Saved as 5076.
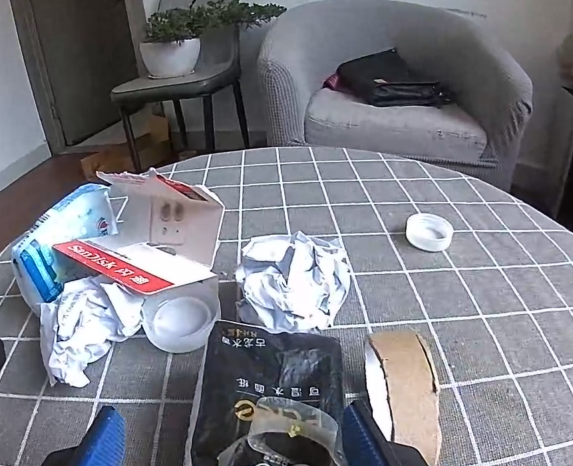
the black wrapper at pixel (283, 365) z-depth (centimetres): 14
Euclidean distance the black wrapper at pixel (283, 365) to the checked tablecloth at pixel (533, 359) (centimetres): 13
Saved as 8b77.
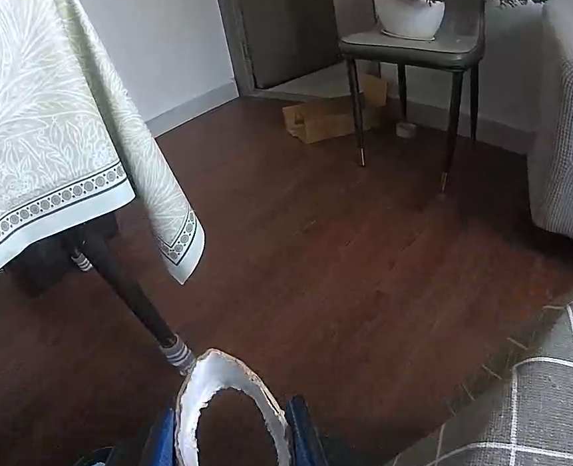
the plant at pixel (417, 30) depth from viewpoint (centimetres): 112
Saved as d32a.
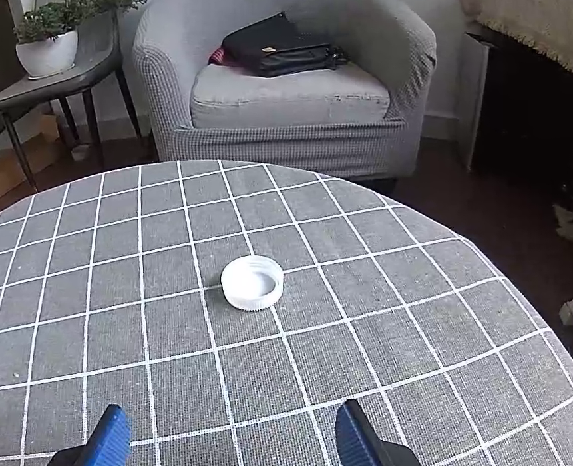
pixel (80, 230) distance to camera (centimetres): 26
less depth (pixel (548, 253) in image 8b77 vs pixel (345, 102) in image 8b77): pixel (548, 253) in image 8b77
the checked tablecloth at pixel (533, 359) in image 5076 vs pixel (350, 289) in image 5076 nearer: checked tablecloth at pixel (533, 359) in image 5076
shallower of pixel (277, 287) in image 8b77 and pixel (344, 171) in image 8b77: pixel (277, 287) in image 8b77
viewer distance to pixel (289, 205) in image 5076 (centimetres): 30
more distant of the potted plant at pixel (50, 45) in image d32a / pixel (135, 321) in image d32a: potted plant at pixel (50, 45) in image d32a
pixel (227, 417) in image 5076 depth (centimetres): 12
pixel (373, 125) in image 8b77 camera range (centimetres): 161
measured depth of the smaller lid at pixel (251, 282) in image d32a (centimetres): 21
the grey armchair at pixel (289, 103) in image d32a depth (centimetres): 92
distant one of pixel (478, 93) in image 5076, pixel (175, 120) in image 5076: pixel (175, 120) in image 5076
